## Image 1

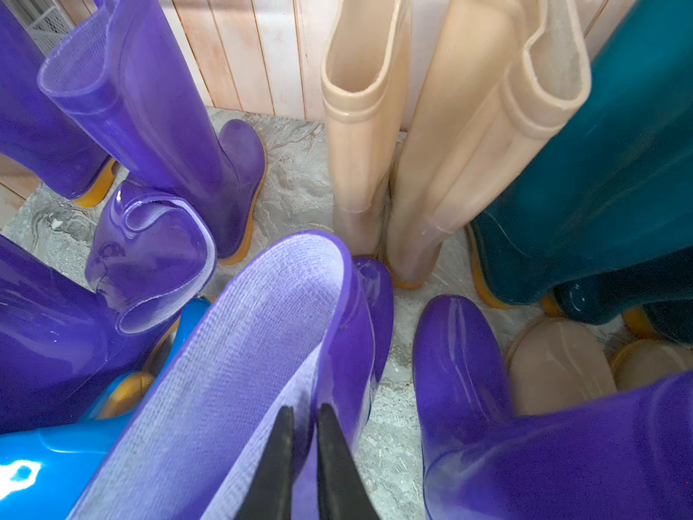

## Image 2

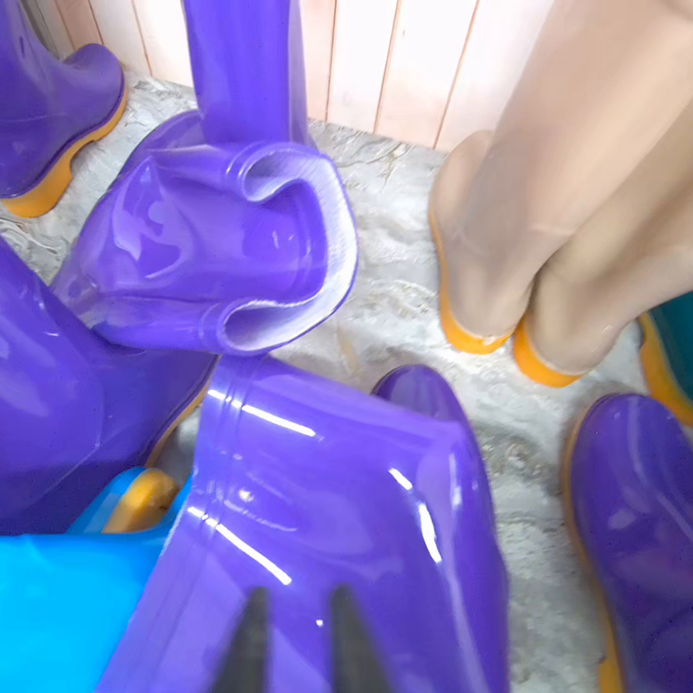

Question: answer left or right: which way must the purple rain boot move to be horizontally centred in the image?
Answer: right

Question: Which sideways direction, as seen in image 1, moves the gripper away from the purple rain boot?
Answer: right

